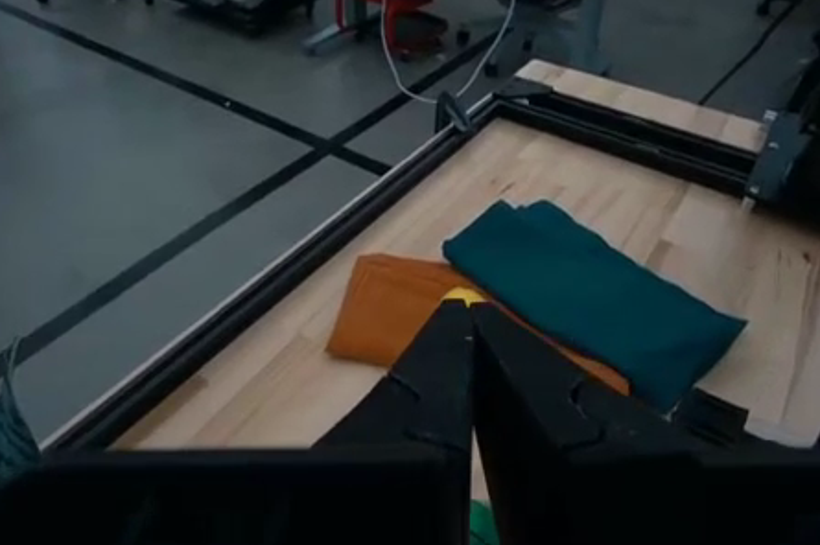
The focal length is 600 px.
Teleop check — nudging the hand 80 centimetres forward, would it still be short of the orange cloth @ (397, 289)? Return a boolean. false
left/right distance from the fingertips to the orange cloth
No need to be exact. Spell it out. left by three centimetres
